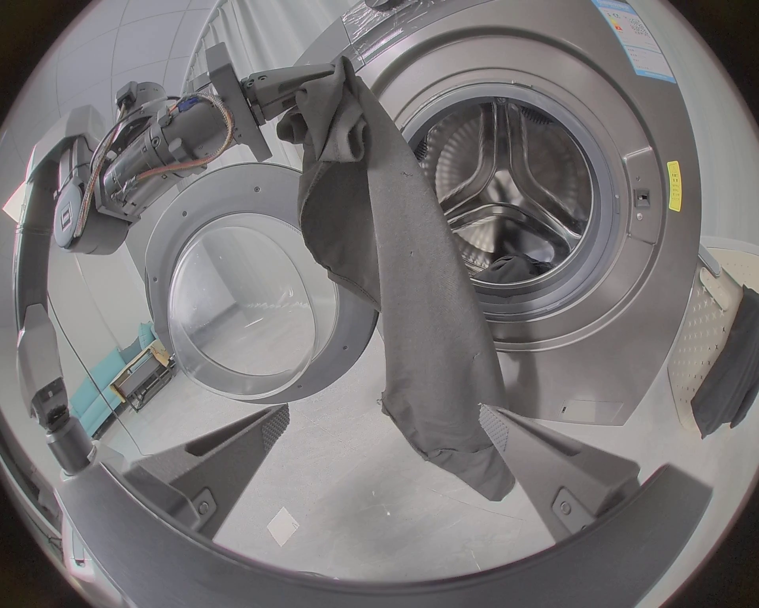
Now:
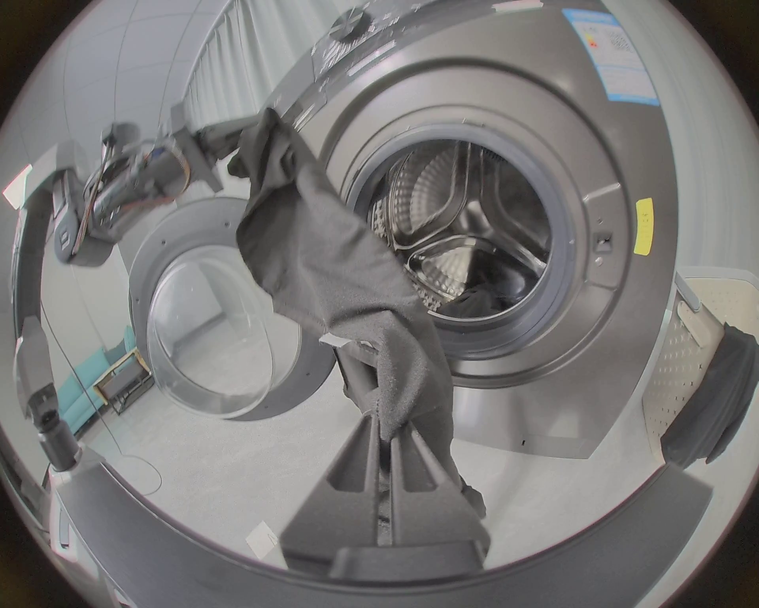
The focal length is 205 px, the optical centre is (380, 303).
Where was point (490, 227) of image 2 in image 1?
[520, 194]
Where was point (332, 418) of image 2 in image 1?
[361, 398]
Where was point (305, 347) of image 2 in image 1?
[342, 320]
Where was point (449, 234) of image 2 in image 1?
[477, 204]
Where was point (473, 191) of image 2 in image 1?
[500, 161]
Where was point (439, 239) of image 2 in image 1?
[467, 210]
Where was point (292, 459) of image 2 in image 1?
[322, 442]
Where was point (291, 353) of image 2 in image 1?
[329, 325]
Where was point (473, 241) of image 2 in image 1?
[503, 210]
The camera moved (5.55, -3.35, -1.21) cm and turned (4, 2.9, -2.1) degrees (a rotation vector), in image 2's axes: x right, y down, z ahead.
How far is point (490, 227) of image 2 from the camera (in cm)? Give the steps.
Match in image 1: (520, 194)
Lens distortion: too large to triangulate
Depth by eye ≈ 43.9 cm
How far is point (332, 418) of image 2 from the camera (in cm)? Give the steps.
Match in image 1: (361, 398)
Lens distortion: too large to triangulate
Depth by eye ≈ 63.9 cm
